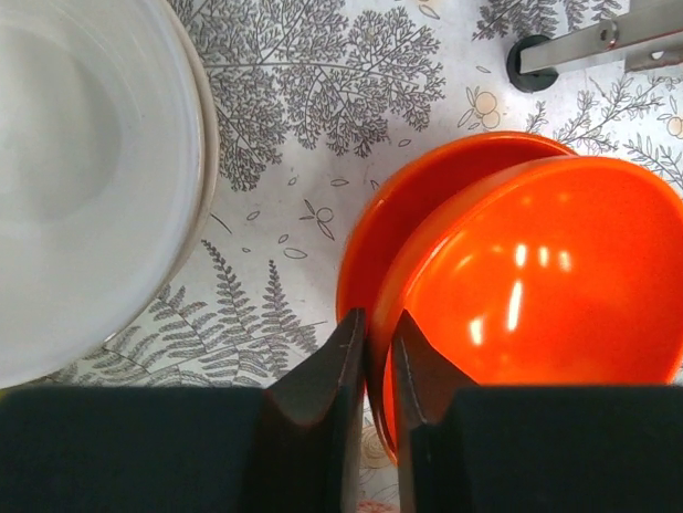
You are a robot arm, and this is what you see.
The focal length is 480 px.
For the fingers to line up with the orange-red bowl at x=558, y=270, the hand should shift 6.3 cm to the right.
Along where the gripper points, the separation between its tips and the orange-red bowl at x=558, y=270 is 2.3 cm.
